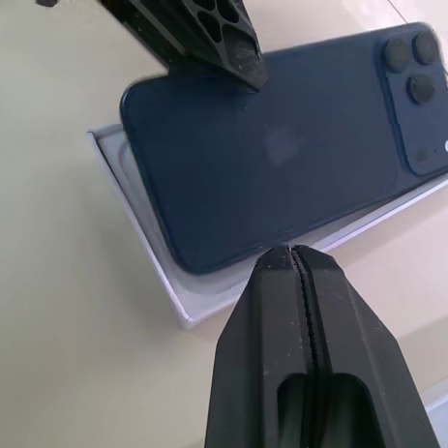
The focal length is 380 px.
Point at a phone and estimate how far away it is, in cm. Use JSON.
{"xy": [349, 126], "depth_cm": 17.7}
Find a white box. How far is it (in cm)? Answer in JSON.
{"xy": [198, 295], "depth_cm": 14.7}
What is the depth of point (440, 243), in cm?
20.2
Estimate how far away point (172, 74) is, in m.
0.14
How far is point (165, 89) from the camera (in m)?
0.14
